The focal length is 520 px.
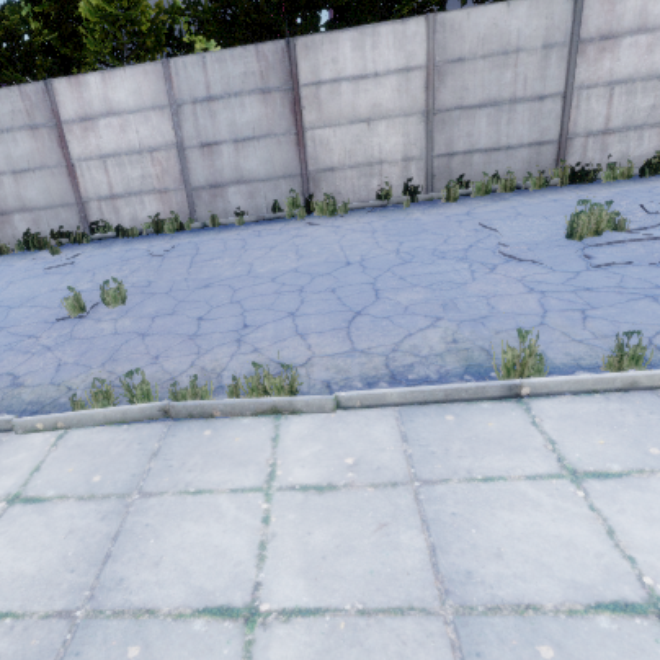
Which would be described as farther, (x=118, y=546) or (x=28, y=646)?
(x=118, y=546)

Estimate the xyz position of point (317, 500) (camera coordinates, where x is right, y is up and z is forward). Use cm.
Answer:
(-10, -116, 349)

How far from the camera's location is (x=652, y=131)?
12.8m

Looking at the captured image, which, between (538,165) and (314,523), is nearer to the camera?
(314,523)

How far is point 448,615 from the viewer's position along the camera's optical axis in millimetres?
2669

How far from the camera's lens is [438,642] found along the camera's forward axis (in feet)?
8.30

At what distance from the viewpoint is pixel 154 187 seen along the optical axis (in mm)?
12864

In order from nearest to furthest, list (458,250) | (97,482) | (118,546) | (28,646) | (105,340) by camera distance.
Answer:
(28,646)
(118,546)
(97,482)
(105,340)
(458,250)

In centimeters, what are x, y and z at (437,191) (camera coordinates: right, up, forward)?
(245, 325, 1314)

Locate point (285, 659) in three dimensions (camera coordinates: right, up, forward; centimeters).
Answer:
(-23, -161, 246)

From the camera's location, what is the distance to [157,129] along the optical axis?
12.4 metres

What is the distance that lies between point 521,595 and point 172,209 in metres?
12.3

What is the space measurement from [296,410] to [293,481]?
2.95 feet

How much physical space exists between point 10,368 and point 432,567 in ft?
17.8

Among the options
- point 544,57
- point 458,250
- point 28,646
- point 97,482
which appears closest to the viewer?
point 28,646

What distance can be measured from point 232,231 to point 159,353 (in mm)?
6616

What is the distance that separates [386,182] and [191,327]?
305 inches

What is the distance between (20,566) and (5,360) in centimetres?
396

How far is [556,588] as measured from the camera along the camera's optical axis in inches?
110

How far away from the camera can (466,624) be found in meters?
2.62

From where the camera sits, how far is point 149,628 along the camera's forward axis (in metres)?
2.62

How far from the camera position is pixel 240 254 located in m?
9.99
